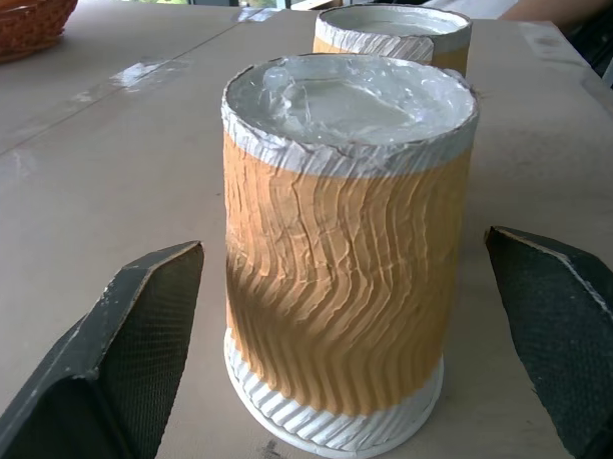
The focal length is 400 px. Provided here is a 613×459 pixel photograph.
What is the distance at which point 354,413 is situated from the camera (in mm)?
100

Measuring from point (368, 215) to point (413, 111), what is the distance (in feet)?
0.085

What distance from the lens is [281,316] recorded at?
0.088m

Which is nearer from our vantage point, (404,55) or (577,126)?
(404,55)

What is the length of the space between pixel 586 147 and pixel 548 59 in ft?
0.604

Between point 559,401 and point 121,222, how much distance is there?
0.184 meters

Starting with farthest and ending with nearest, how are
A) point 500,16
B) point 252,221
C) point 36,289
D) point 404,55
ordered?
1. point 500,16
2. point 36,289
3. point 404,55
4. point 252,221

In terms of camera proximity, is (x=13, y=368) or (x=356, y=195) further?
(x=13, y=368)

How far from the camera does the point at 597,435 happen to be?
6.2cm

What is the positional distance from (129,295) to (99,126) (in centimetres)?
25.1

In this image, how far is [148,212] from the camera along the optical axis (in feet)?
0.642

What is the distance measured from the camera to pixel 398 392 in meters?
0.100

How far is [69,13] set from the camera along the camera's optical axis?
38.5 centimetres

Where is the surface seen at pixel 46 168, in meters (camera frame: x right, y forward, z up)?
(-0.154, 0.233, 0.036)

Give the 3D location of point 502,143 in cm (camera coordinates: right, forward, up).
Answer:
(12.3, 24.5, 5.4)

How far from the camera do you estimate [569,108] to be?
0.942ft

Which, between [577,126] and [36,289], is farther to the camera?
[577,126]

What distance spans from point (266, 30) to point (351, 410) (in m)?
0.459

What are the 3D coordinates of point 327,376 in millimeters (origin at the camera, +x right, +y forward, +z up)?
(5, 93, -35)

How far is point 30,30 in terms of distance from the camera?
1.187 feet

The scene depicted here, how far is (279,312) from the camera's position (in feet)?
0.288

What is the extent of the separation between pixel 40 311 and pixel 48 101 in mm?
234

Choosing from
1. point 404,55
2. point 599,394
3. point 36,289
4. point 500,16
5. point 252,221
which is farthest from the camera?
point 500,16
